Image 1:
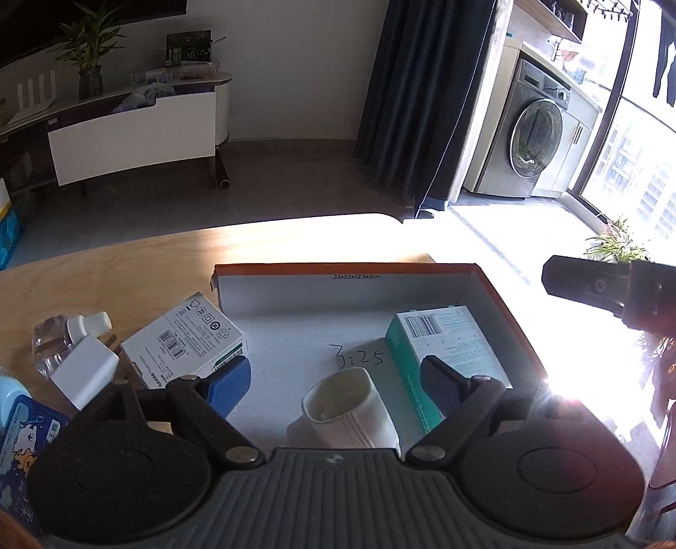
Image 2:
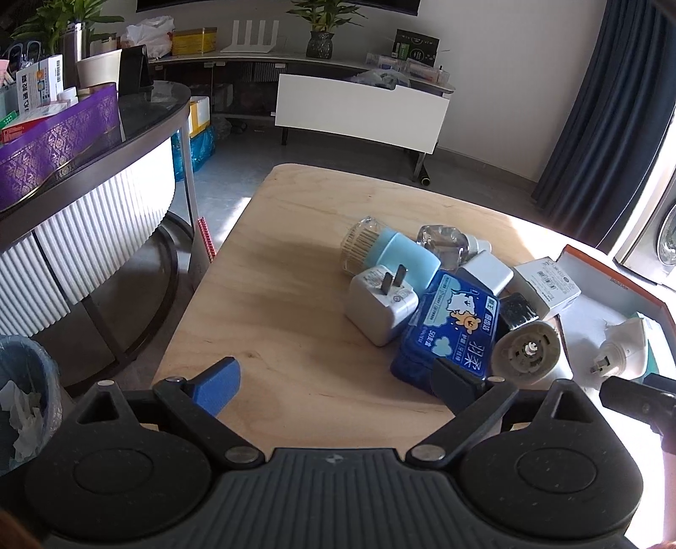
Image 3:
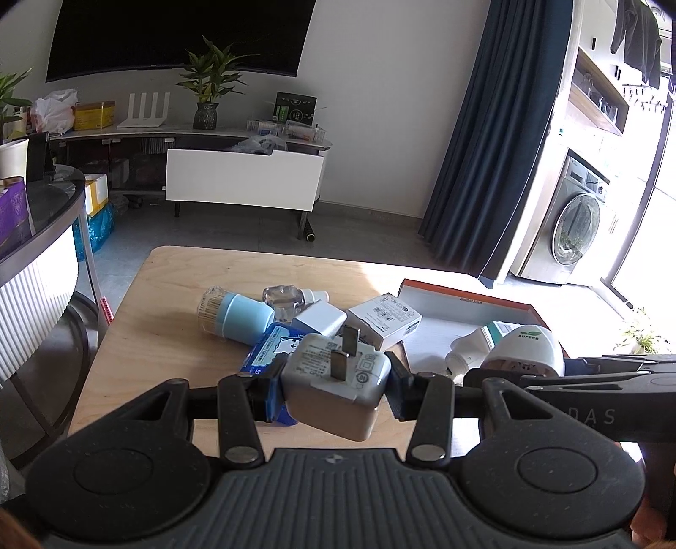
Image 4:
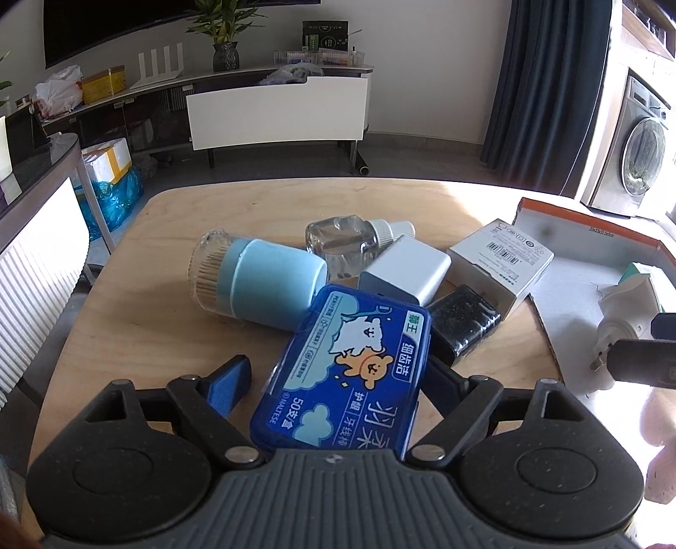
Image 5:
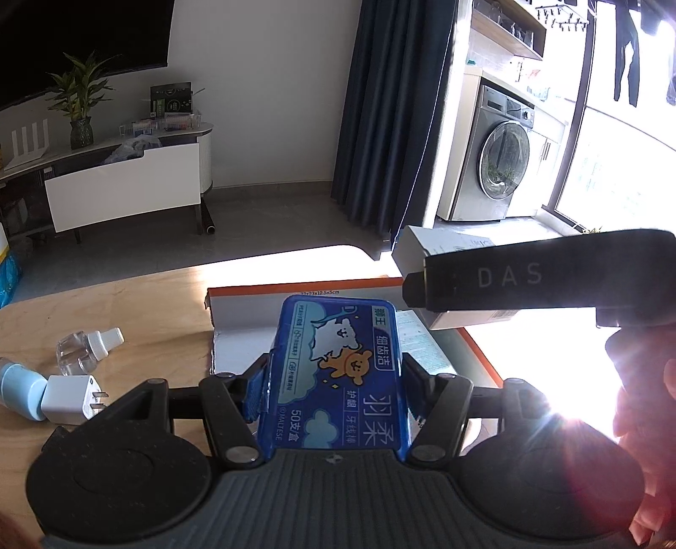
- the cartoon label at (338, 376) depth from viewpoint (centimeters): 12.2
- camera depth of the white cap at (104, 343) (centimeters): 22.6
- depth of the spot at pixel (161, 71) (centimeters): 96.1
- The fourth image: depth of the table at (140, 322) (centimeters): 17.6
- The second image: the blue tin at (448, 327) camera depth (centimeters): 19.2
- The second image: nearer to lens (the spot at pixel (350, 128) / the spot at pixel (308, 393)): spot at pixel (308, 393)
